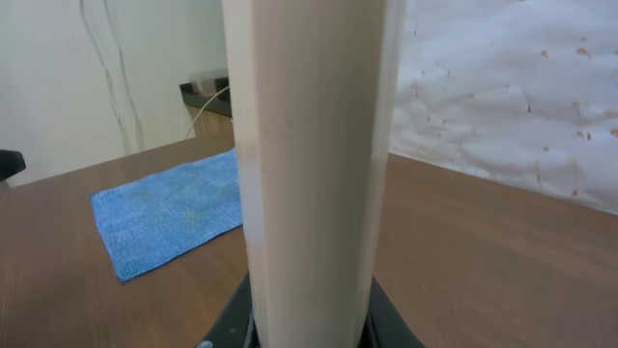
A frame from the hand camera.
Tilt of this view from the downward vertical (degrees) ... 65°
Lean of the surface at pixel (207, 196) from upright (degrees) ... 89°
